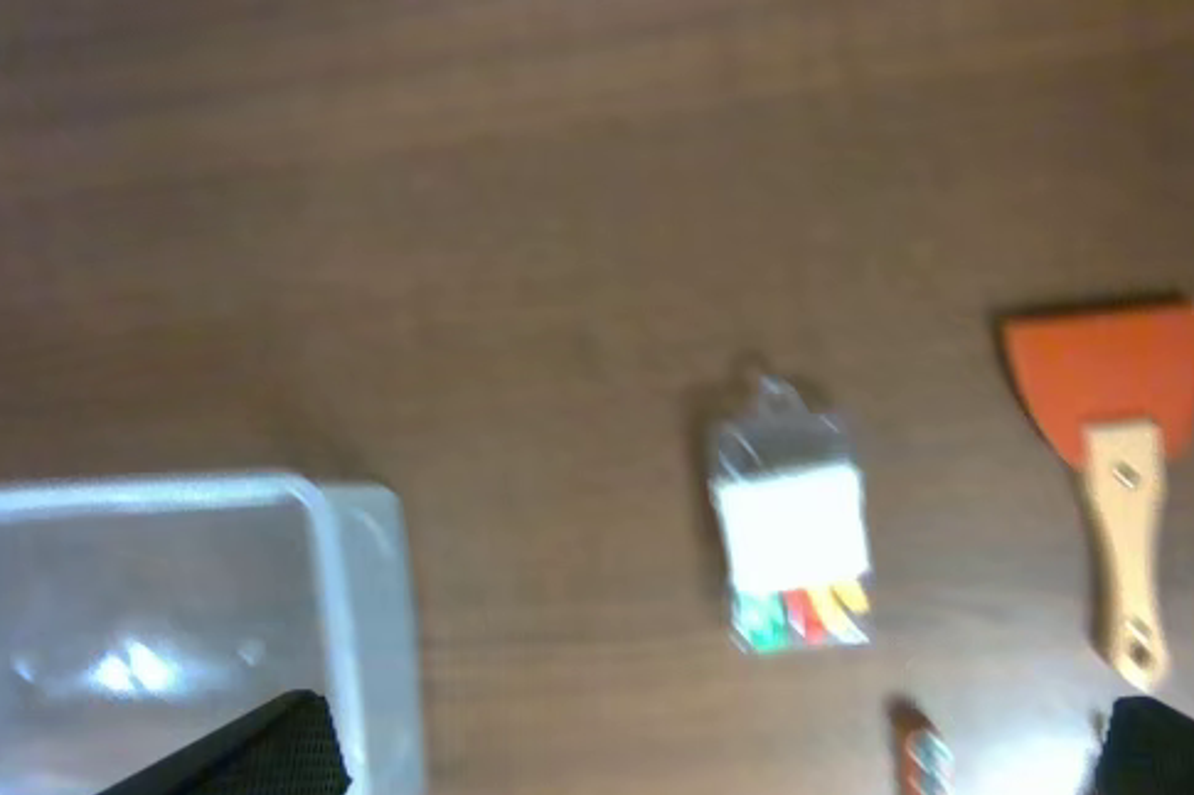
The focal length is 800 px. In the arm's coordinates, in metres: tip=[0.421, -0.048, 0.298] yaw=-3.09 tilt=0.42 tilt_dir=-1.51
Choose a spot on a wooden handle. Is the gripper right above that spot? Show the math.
Wooden handle: pixel (1126, 471)
Where the gripper would land: (715, 514)
Gap right in the picture ~ 0.198 m
Gap up in the picture ~ 0.021 m
Picture right, in the arm's axes = (cos(yaw), sin(yaw)) = (cos(-3.09), sin(-3.09)) = (-0.999, -0.052)
Picture up, in the arm's axes = (-sin(yaw), cos(yaw)) = (0.052, -0.999)
Move = gap right * picture right + gap up * picture up = 0.198 * (-0.999, -0.052) + 0.021 * (0.052, -0.999) = (-0.197, -0.031) m
New position = tip + move = (0.421, -0.048) + (-0.197, -0.031) = (0.224, -0.079) m
Distance to move = sqrt((-0.197)**2 + (-0.031)**2) = 0.199 m
Lined up (within 0.02 m)? 0.199 >= 0.02, so no
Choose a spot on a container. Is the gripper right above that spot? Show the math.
Container: pixel (153, 599)
Where the gripper would land: (715, 514)
Gap right in the picture ~ -0.291 m
Gap up in the picture ~ -0.050 m
Picture right, in the arm's axes = (cos(yaw), sin(yaw)) = (cos(-3.09), sin(-3.09)) = (-0.999, -0.052)
Picture up, in the arm's axes = (-sin(yaw), cos(yaw)) = (0.052, -0.999)
Move = gap right * picture right + gap up * picture up = -0.291 * (-0.999, -0.052) + (-0.050) * (0.052, -0.999) = (0.288, 0.065) m
New position = tip + move = (0.421, -0.048) + (0.288, 0.065) = (0.709, 0.017) m
Distance to move = sqrt(0.288**2 + 0.065**2) = 0.295 m
Lined up (within 0.02 m)? 0.295 >= 0.02, so no
